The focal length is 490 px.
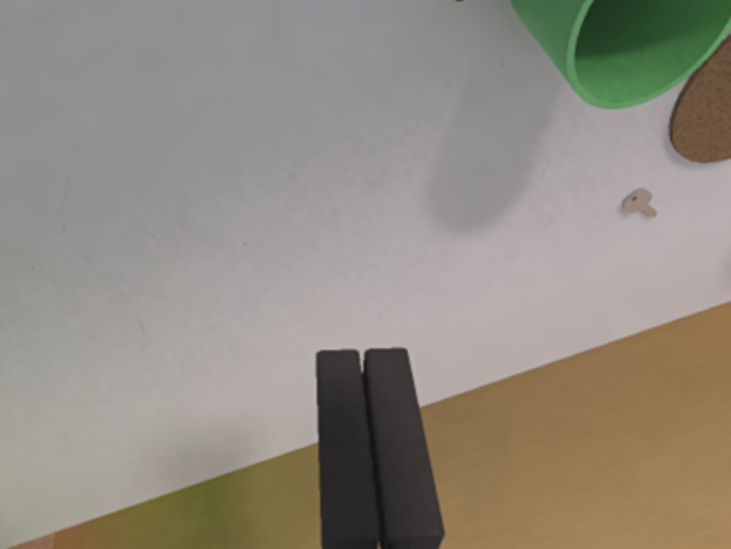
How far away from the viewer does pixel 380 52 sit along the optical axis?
0.26m

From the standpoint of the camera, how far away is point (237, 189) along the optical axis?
11.52 inches

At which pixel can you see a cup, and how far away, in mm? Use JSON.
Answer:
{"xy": [639, 2], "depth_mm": 239}

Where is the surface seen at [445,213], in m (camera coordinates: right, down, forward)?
(0.054, -0.043, 0.346)

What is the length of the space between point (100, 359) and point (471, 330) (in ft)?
1.04

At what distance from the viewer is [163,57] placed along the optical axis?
0.23 m

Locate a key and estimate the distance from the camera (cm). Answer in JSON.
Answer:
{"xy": [639, 203], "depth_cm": 38.1}

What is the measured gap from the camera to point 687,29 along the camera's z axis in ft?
0.73

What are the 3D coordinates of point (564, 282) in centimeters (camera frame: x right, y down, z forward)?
(16.8, 0.6, 43.5)

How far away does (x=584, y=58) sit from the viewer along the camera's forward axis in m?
0.24

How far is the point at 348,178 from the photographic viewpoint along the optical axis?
30.7 centimetres

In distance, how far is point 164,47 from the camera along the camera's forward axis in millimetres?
228

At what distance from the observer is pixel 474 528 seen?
0.58 meters
